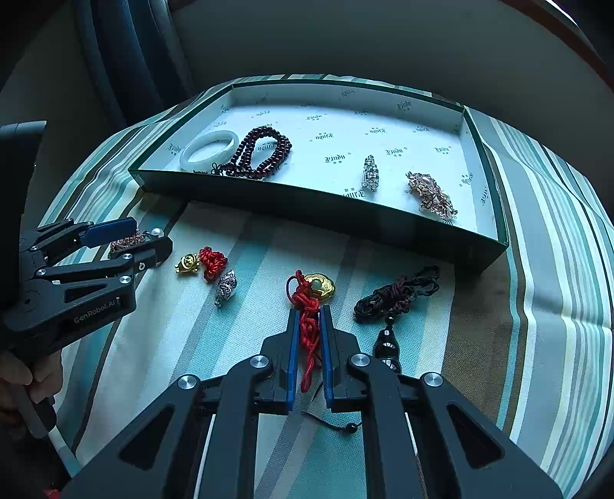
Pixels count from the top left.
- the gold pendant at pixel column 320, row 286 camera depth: 13 centimetres
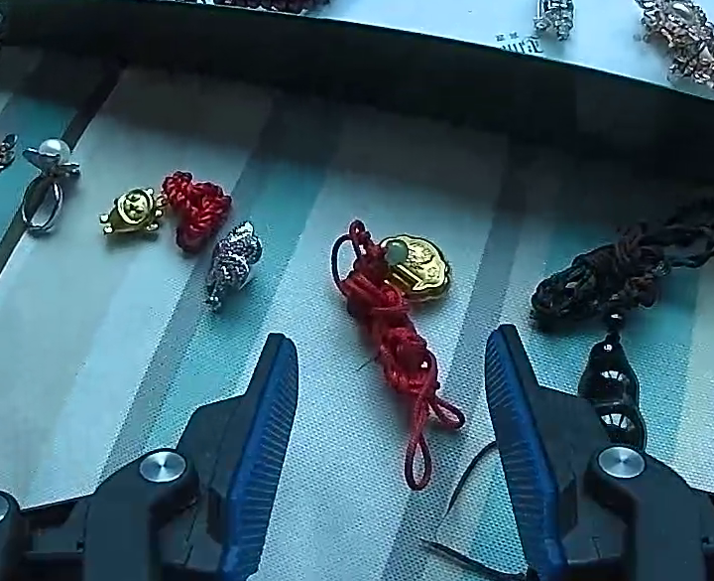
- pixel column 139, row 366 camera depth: 16 centimetres
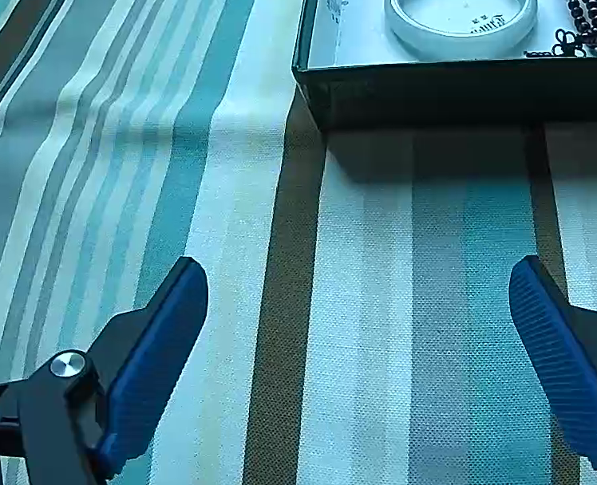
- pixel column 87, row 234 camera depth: 20 centimetres
